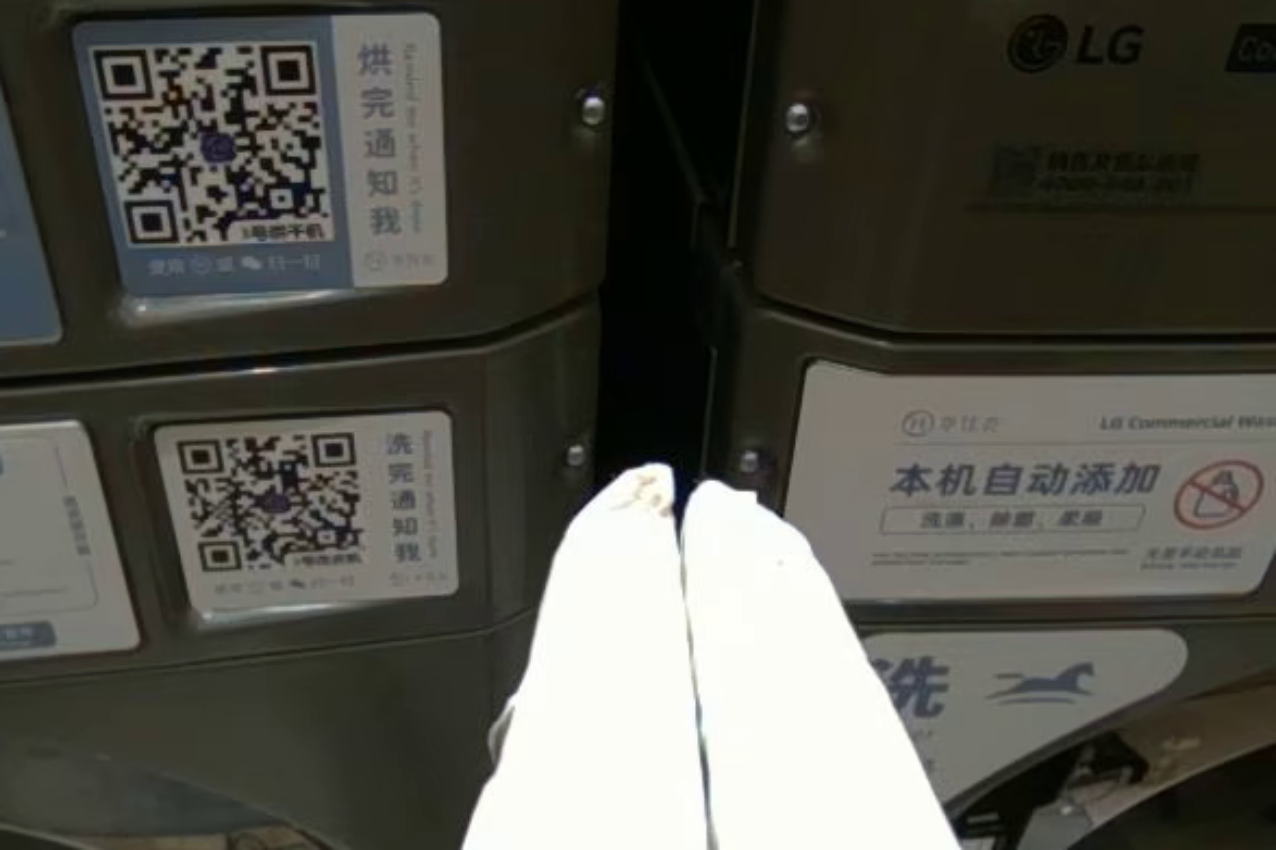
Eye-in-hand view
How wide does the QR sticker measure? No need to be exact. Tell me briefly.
The breadth of the QR sticker is about 10 centimetres.
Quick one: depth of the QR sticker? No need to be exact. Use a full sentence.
Relative to the camera, the QR sticker sits at a depth of 52 centimetres.
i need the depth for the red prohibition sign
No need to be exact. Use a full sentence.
The distance between the camera and the red prohibition sign comes out to 54 centimetres.
